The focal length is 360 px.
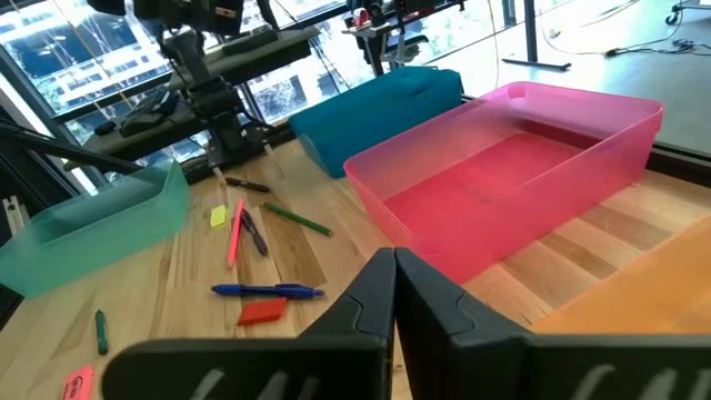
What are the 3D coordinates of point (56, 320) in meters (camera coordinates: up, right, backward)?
(-0.149, -0.383, -0.446)

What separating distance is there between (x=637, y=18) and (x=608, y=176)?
4.158 m

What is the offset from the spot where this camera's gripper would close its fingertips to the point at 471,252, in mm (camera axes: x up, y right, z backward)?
(-22, 76, -178)

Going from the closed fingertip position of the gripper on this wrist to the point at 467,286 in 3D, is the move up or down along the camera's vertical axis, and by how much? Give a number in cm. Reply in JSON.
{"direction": "down", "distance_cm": 5.2}

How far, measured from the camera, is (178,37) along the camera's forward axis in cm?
60.4

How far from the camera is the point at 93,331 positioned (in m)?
0.402

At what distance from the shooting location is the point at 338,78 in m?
3.508

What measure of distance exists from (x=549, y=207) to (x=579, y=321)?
0.451 ft

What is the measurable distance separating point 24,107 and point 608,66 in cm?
453.4

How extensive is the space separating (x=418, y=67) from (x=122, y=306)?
1.907 ft

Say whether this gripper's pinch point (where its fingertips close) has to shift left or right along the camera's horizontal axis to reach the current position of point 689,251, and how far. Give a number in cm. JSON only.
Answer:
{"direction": "right", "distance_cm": 16.7}

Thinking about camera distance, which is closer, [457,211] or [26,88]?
[457,211]

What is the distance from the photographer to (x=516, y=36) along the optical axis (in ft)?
11.740

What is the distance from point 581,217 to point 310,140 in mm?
352

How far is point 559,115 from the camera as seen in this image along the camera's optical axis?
16.39 inches

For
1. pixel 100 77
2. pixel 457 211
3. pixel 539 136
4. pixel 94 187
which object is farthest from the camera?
pixel 100 77

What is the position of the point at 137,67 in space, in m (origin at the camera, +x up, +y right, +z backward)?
(1.164, -1.955, -3.094)

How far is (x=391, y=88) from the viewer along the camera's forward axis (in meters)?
0.692

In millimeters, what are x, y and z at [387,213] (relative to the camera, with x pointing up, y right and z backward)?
(-11, 21, -317)

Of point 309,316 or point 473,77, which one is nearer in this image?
point 309,316

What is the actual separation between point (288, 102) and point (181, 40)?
3.006m

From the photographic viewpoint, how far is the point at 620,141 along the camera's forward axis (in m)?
0.294

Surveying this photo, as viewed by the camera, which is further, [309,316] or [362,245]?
[362,245]

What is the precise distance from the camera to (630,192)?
12.89 inches

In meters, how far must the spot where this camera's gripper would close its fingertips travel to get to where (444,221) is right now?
0.278

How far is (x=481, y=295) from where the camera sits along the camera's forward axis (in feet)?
0.943

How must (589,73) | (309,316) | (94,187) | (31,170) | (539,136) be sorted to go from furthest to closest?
(589,73) > (94,187) > (31,170) > (539,136) > (309,316)
